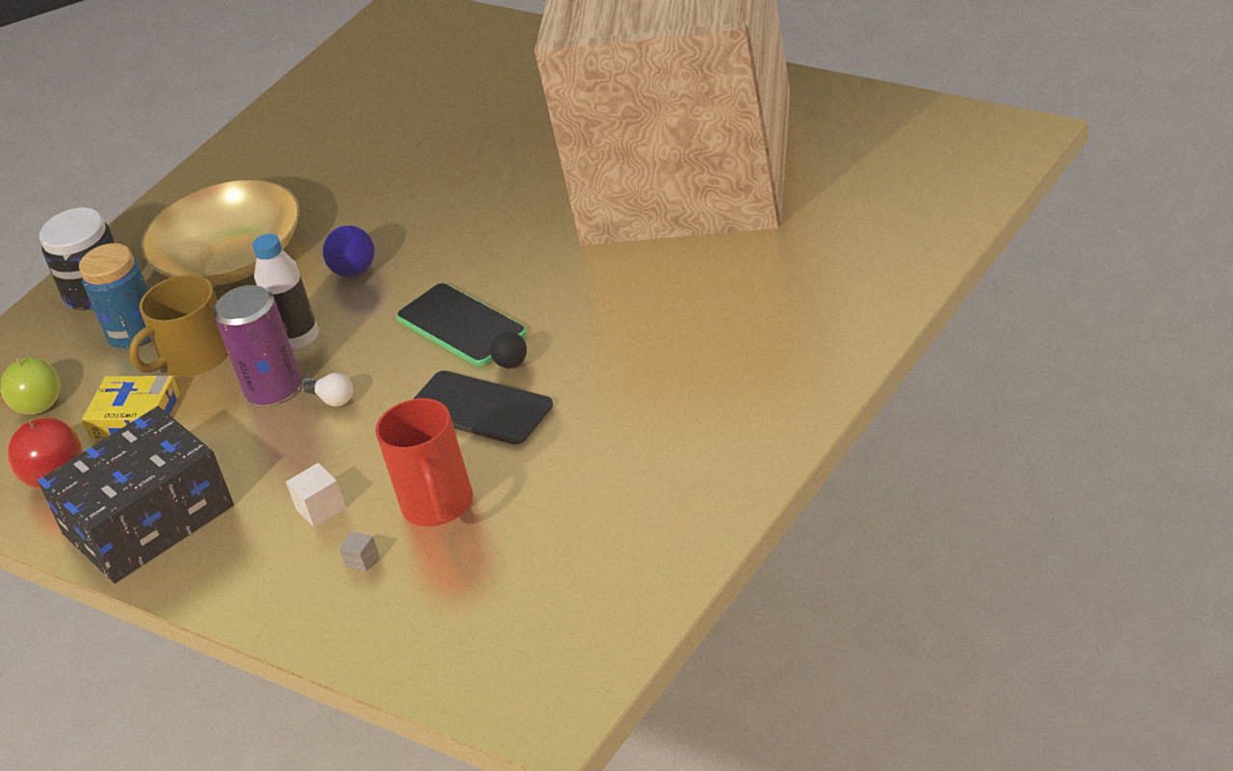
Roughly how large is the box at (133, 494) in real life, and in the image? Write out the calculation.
Physical size ≈ 17.6 cm
Endpoints: (66, 538), (207, 446)
Size in pixels = sqrt((207 - 66)^2 + (538 - 446)^2) = 168 px
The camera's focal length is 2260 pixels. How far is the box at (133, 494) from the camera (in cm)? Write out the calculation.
Depth = focal length * physical size / size in pixels = 2260 * 17.6 / 168 = 236.8 cm
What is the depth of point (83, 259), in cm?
254.3
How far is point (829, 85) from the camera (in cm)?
274.2
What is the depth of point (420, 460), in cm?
220.8
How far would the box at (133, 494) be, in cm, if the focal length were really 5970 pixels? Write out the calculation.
Depth = focal length * physical size / size in pixels = 5970 * 17.6 / 168 = 625.4 cm
